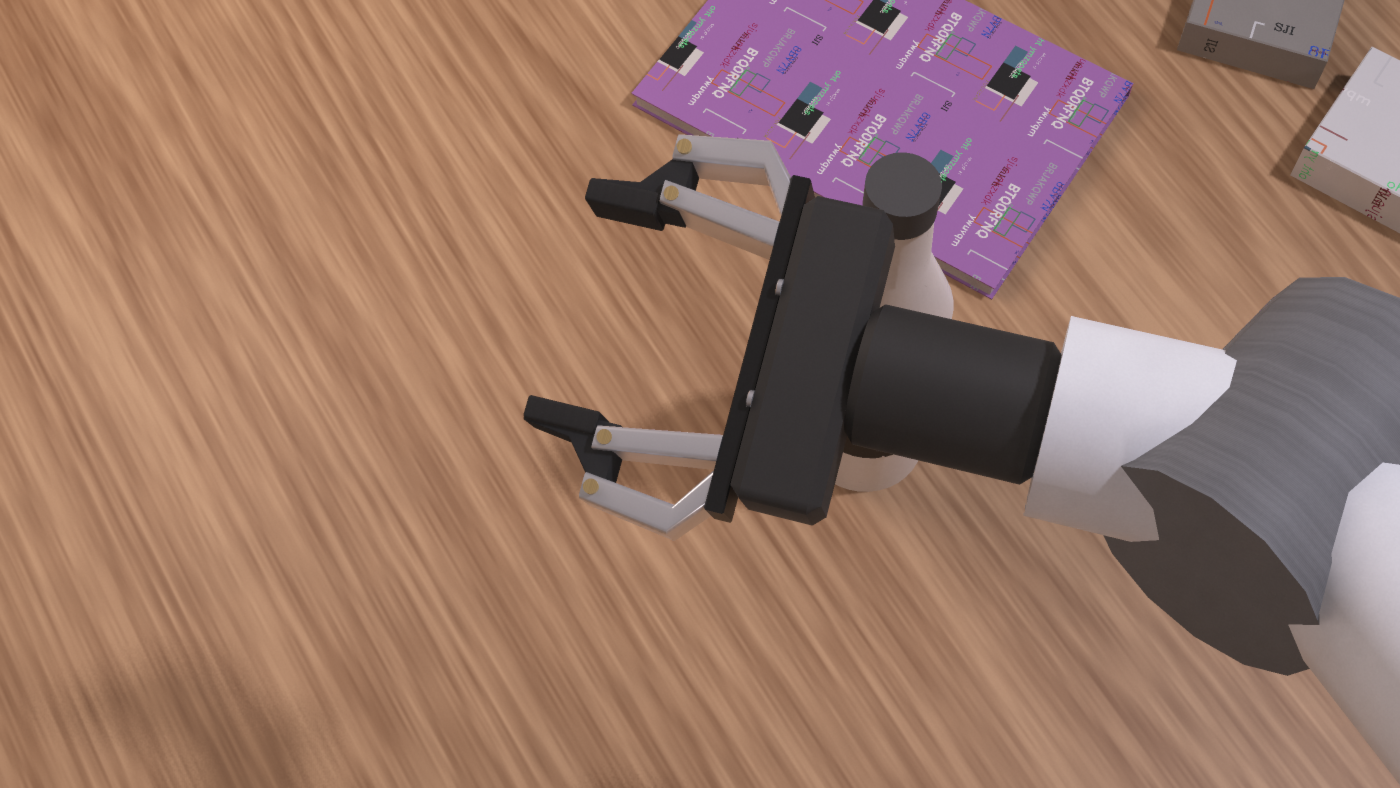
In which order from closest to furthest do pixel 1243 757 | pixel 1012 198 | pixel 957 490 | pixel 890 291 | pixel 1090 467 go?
pixel 1090 467 → pixel 890 291 → pixel 1243 757 → pixel 957 490 → pixel 1012 198

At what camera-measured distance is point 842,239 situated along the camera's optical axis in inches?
20.52

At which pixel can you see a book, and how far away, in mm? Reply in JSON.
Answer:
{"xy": [897, 96], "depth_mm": 990}

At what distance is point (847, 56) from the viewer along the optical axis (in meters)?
1.003

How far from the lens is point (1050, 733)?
33.07 inches

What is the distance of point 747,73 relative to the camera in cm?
99.8

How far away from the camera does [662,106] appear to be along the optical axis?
0.989 m

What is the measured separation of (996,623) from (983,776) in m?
0.075

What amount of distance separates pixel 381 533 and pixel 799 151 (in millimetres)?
303

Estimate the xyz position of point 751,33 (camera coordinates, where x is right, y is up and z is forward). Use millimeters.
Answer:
(29, 203, 1011)

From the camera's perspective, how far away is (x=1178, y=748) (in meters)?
0.836

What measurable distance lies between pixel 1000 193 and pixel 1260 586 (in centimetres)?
51.1

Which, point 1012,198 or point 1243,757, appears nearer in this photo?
point 1243,757

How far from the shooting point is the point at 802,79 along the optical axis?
0.996 metres

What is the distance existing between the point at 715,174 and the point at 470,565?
0.384 m

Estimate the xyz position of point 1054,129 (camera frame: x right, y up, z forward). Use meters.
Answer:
(0.193, 0.144, 0.979)

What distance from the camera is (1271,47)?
0.986 meters

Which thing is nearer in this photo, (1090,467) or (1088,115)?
(1090,467)
